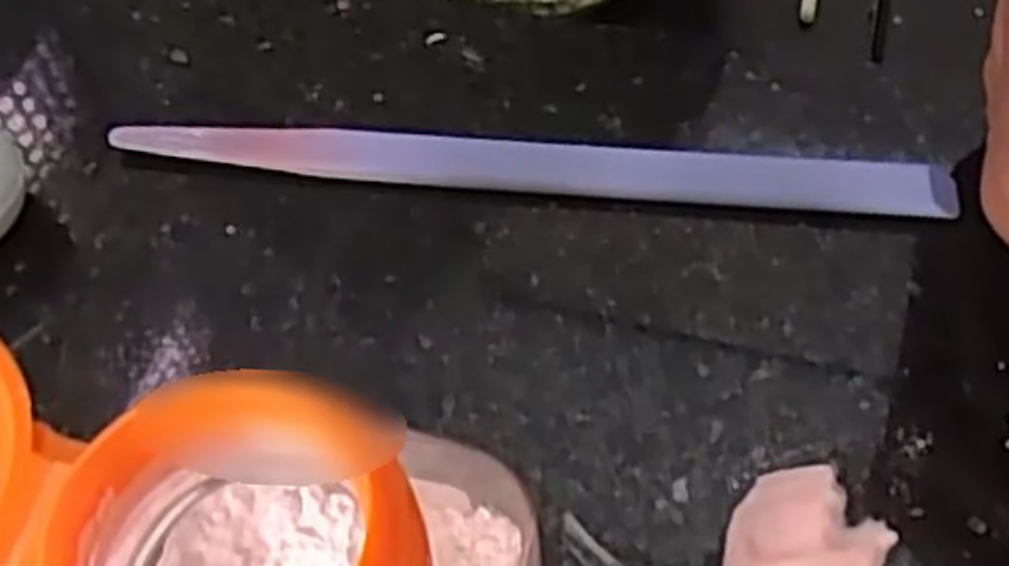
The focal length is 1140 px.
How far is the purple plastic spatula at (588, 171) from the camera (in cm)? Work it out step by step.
Edge pixels: (110, 144), (959, 192)
Real size ≈ 14.3 cm
Size in the image = √((959 - 110)² + (192 - 144)²) = 850 px
Distance = focal length · real size / size in the image = 1140 · 14.3 / 850 = 19.2 cm
